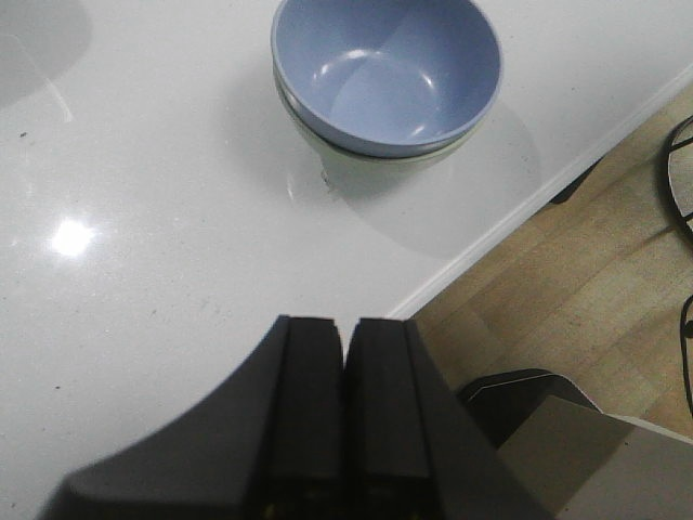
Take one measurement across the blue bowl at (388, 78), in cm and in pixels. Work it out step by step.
Real size ≈ 12.9 cm
Edge pixels: (277, 79), (499, 79)
Apparent size = 499 - 277 = 222 px
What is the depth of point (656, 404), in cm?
108.4
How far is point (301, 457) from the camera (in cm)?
7.3
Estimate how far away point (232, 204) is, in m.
0.341
